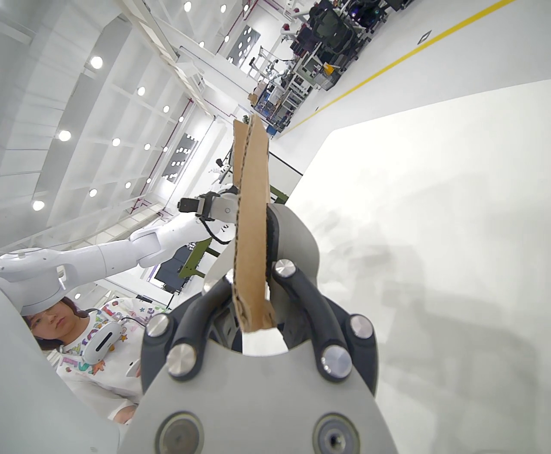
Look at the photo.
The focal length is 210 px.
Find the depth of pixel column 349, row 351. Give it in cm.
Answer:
6.2cm
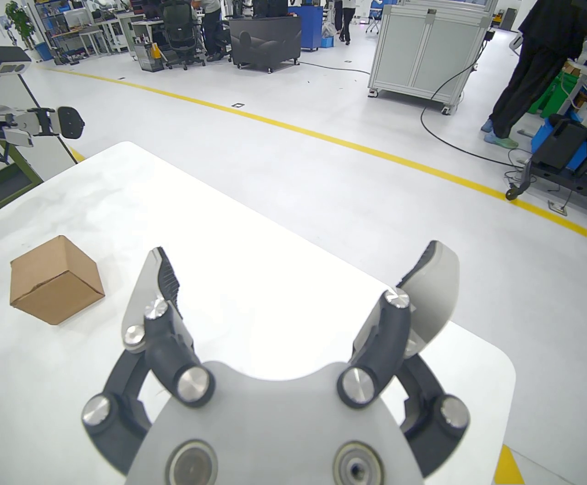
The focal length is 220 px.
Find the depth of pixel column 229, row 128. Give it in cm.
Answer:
192.8cm
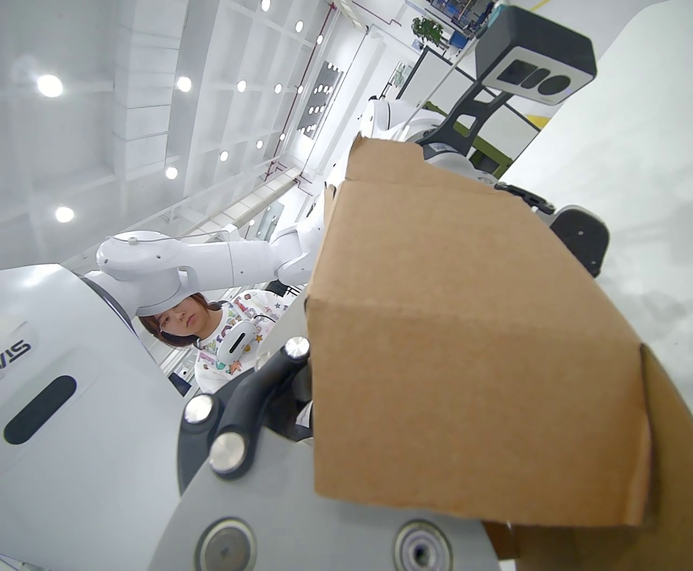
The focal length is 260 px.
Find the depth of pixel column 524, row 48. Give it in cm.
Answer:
13.1cm
